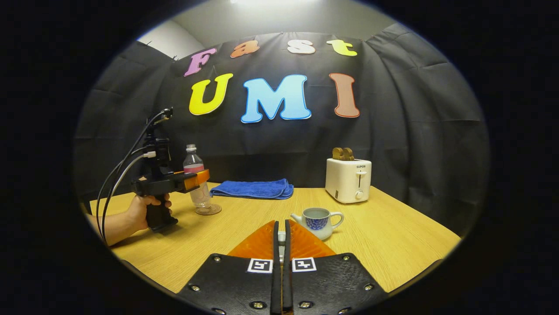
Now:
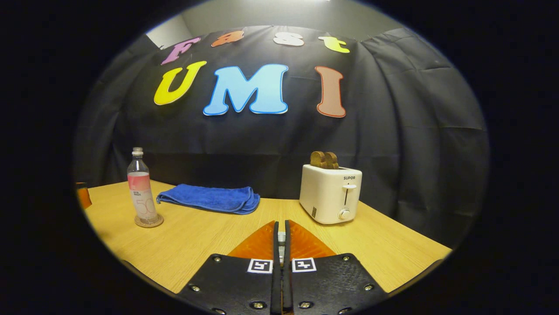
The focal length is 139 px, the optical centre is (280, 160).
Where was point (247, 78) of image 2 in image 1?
[274, 90]
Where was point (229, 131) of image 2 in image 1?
[265, 135]
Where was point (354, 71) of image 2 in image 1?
[364, 73]
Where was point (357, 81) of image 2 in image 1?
[367, 82]
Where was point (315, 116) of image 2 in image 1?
[333, 118]
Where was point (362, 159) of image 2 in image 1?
[376, 151]
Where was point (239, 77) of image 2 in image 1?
[267, 88]
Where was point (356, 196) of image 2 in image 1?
[368, 181]
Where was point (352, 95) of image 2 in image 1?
[364, 96]
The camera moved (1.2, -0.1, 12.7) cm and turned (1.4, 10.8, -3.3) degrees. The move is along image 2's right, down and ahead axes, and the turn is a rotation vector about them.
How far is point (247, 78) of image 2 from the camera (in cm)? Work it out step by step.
Match in image 1: (274, 90)
Lens distortion: too large to triangulate
Depth by eye ~ 47.8 cm
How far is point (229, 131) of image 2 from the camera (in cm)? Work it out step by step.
Match in image 1: (265, 135)
Lens distortion: too large to triangulate
Depth by eye ~ 48.4 cm
